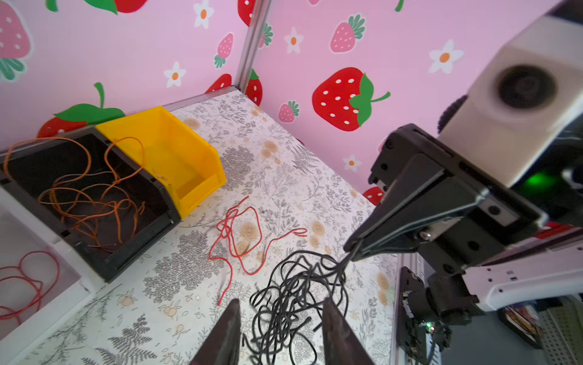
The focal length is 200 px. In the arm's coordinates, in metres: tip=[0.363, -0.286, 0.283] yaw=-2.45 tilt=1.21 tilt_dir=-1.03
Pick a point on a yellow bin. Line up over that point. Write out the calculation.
Yellow bin: at (183, 161)
Where the gripper would land: (206, 359)
Error right in the picture ≈ -0.124 m
Error up in the picture ≈ 0.316 m
Picture right, in the arm's axes = (cos(yaw), sin(yaw)) = (cos(-2.45), sin(-2.45)) = (-0.770, -0.638)
Picture up, in the arm's axes = (-sin(yaw), cos(yaw)) = (0.638, -0.770)
Move = error right × picture right + error up × picture up = -0.124 × (-0.770, -0.638) + 0.316 × (0.638, -0.770) = (0.297, -0.164) m
Goal = tip + move = (0.363, -0.286) + (0.297, -0.164) = (0.660, -0.450) m
Distance to move = √(0.297² + (-0.164)²) = 0.339 m
Lined up to begin with (within 0.02 m)? 0.339 ≥ 0.02, so no
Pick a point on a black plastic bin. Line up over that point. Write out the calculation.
Black plastic bin: at (59, 155)
Where the gripper would land: (206, 359)
Error right in the picture ≈ -0.256 m
Error up in the picture ≈ 0.203 m
Picture right, in the arm's axes = (cos(yaw), sin(yaw)) = (cos(-2.45), sin(-2.45)) = (-0.770, -0.638)
Picture up, in the arm's axes = (-sin(yaw), cos(yaw)) = (0.638, -0.770)
Move = error right × picture right + error up × picture up = -0.256 × (-0.770, -0.638) + 0.203 × (0.638, -0.770) = (0.327, 0.007) m
Goal = tip + move = (0.363, -0.286) + (0.327, 0.007) = (0.690, -0.279) m
Distance to move = √(0.327² + 0.007²) = 0.327 m
Lined up to begin with (within 0.02 m)? 0.327 ≥ 0.02, so no
